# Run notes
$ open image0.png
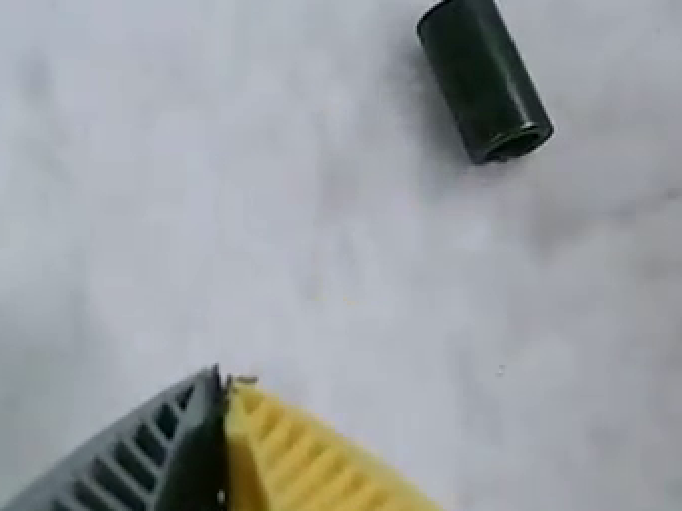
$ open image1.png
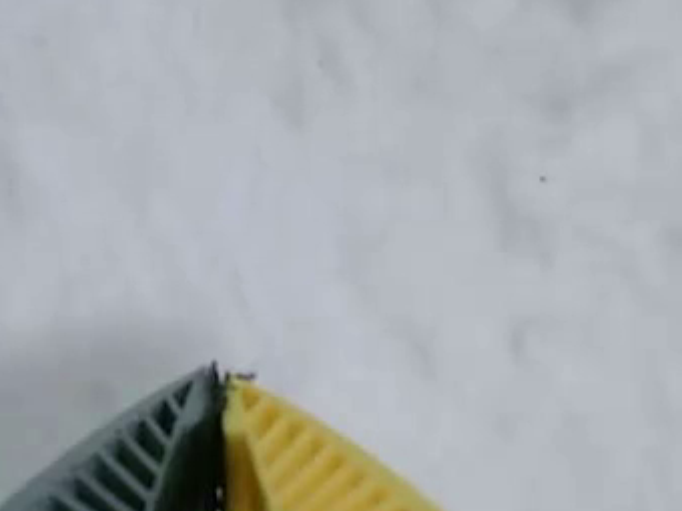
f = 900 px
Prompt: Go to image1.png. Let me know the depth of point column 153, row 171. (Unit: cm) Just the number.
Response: 14.2

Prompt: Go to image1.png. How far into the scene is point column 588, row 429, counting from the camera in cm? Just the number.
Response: 13.7

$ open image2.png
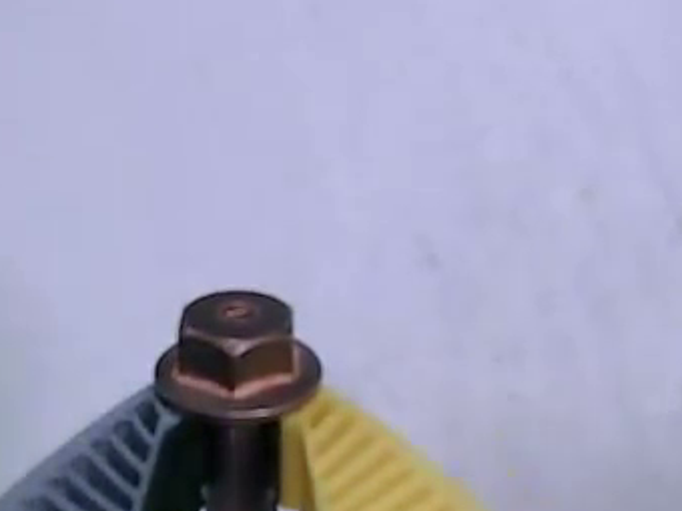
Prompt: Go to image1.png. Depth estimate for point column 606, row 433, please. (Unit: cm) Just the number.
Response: 13.7

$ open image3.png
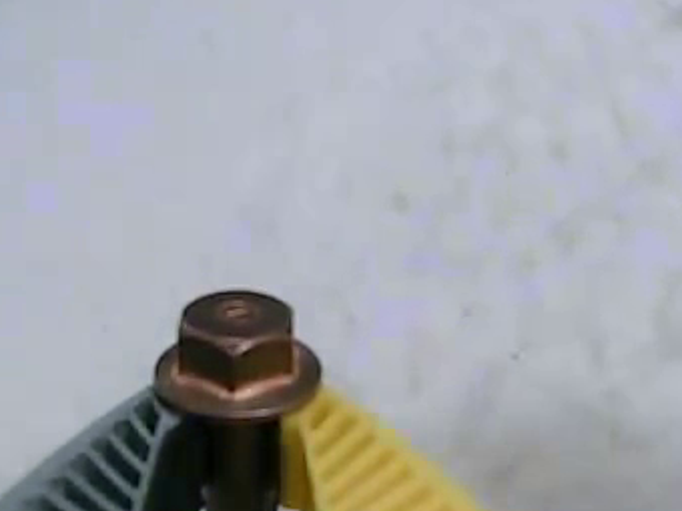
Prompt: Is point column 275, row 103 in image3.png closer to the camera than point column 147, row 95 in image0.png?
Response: no

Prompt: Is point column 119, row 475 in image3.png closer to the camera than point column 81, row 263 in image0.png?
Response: yes

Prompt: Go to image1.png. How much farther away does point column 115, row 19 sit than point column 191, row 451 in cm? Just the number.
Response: 3.4

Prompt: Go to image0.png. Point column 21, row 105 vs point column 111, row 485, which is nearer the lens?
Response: point column 111, row 485

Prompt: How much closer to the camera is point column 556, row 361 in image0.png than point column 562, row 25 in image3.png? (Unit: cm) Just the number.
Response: 11.5

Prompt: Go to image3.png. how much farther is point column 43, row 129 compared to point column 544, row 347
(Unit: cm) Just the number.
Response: 7.1

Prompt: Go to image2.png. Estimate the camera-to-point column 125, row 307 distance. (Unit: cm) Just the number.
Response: 29.5

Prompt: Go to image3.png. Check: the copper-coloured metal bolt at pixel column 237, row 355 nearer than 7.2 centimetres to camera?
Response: no

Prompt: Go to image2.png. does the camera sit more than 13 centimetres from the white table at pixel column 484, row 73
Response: yes

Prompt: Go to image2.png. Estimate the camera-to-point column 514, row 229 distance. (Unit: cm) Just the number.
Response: 28.2

